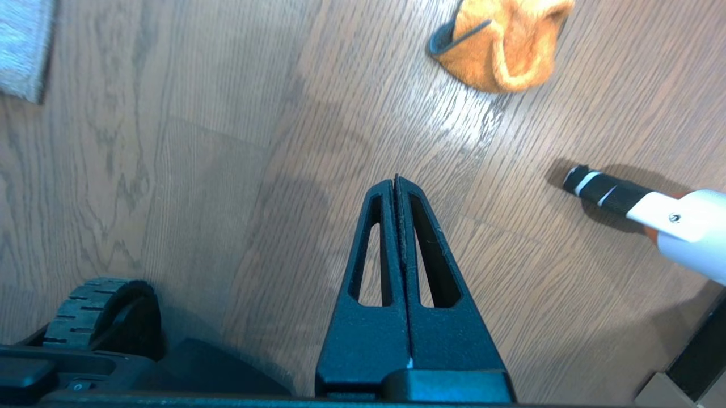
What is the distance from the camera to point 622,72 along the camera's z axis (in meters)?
0.41

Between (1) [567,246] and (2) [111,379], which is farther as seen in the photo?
(1) [567,246]

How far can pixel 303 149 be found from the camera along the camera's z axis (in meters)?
0.45

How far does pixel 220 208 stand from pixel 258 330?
0.18 metres

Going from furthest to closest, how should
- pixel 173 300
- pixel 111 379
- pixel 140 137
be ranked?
1. pixel 173 300
2. pixel 140 137
3. pixel 111 379

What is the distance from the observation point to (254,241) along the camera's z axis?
0.48 metres

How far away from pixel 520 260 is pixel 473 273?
0.207 ft

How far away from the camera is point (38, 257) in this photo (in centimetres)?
50.5

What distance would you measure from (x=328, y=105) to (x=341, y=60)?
53mm

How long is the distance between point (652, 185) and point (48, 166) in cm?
76.6

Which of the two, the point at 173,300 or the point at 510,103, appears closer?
the point at 510,103

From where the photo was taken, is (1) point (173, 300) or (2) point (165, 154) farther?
(1) point (173, 300)

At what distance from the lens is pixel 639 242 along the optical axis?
0.47m

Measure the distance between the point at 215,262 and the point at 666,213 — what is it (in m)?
0.51

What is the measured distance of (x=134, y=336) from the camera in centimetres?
45.7

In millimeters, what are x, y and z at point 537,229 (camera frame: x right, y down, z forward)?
(223, 29, 465)

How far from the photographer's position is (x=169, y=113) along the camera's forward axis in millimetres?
440

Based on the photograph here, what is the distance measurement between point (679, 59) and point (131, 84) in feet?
2.08

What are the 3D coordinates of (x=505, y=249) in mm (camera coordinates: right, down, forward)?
(184, 55, 473)

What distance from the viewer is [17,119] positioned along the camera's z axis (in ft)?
1.48

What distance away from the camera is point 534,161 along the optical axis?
0.44 meters

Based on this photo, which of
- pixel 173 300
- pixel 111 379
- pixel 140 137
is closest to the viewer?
pixel 111 379

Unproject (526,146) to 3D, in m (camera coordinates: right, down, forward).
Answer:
(0.195, -0.073, 0.435)
